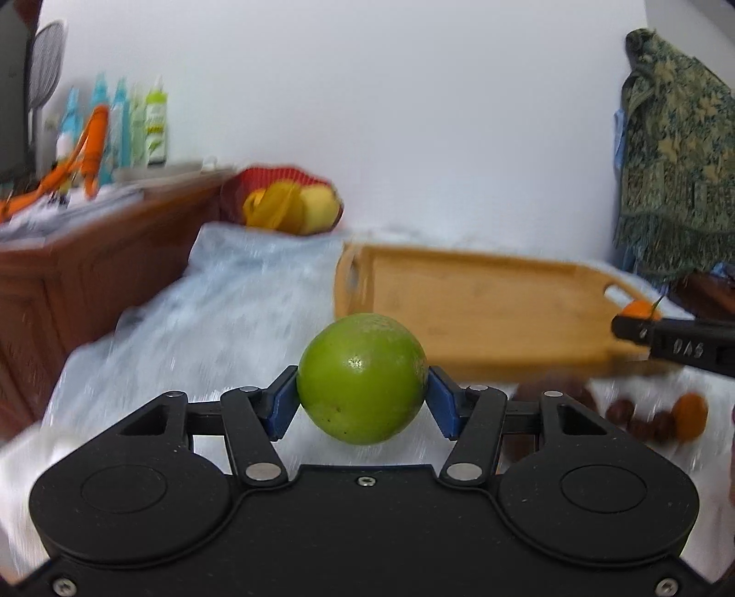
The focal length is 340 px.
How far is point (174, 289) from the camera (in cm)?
37.3
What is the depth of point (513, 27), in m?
0.553
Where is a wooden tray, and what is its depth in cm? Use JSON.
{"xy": [488, 318], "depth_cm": 32.2}
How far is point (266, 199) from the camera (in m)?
0.491
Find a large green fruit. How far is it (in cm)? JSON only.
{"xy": [361, 378], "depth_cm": 11.8}
